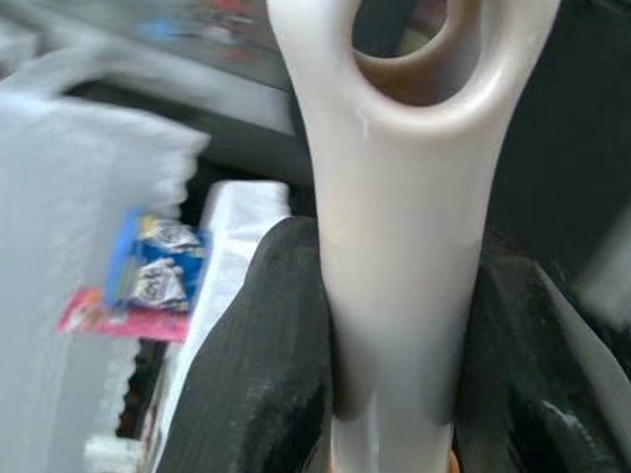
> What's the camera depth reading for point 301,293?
approximately 6.7 centimetres
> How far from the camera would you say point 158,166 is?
approximately 105.6 centimetres
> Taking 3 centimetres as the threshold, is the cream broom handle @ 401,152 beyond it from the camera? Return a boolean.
true
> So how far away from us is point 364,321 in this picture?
approximately 7.0 centimetres
